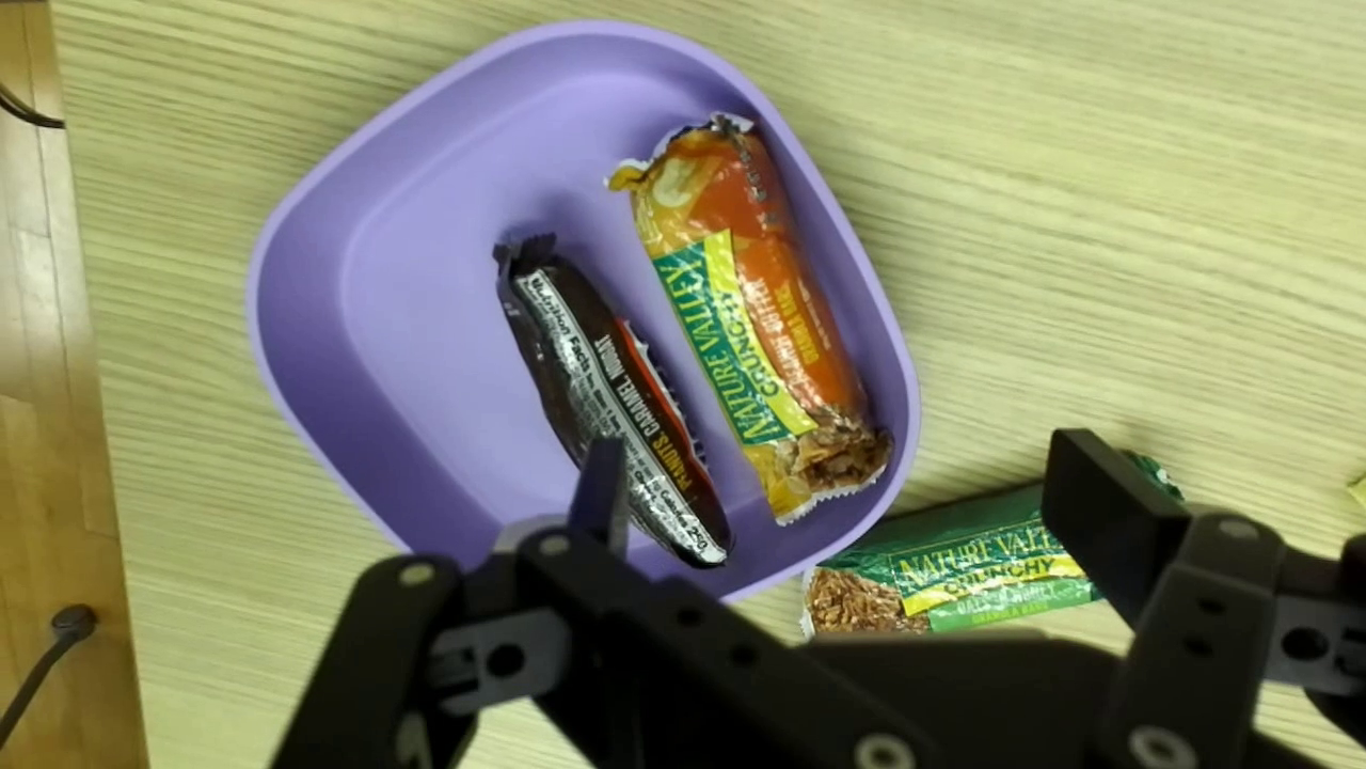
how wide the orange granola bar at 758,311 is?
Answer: Approx. 4.0 centimeters.
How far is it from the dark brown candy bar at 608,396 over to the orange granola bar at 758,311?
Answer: Approx. 5.5 centimeters.
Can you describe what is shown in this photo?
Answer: A purple dish on a light wood-grain table holds an orange Nature Valley granola bar and a dark brown wrapped candy bar. A green Nature Valley bar lies on the table outside the dish. Black gripper parts reach in from the bottom of the view.
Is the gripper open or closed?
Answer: Open
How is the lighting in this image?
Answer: Bright enough to see clearly
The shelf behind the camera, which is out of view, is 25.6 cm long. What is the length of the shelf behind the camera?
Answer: 25.6 cm
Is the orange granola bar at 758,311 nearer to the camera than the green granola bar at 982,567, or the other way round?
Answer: The orange granola bar.
